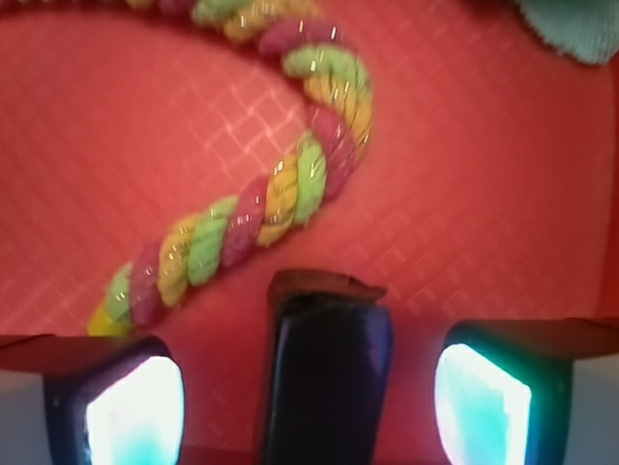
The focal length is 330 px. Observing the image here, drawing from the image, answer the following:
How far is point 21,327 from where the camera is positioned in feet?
0.31

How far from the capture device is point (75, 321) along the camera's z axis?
0.313ft

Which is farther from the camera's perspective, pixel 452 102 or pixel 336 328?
pixel 452 102

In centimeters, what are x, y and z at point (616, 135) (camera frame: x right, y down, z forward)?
(10.8, -3.4, 10.8)

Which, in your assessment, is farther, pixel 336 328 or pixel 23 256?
pixel 23 256

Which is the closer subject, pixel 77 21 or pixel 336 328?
pixel 336 328

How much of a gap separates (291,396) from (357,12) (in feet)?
0.35

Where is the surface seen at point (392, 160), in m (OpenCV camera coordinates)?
(0.026, -0.022, 0.102)

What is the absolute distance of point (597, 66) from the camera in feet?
0.35

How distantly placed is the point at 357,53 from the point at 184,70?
0.172ft

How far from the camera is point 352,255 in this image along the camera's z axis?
0.10m

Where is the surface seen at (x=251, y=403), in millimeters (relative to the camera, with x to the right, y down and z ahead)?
(-18, 54, 102)

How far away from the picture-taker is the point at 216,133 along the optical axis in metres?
0.10

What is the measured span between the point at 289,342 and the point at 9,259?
9.7 centimetres

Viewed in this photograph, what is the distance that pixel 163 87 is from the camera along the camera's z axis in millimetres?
95

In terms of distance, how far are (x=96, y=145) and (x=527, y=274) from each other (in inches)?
5.60

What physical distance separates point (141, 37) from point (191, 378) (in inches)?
4.16

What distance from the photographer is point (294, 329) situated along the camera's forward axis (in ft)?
0.20

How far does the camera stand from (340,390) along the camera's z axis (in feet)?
0.20

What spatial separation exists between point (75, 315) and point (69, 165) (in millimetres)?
46

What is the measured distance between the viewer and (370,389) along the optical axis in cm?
6.2
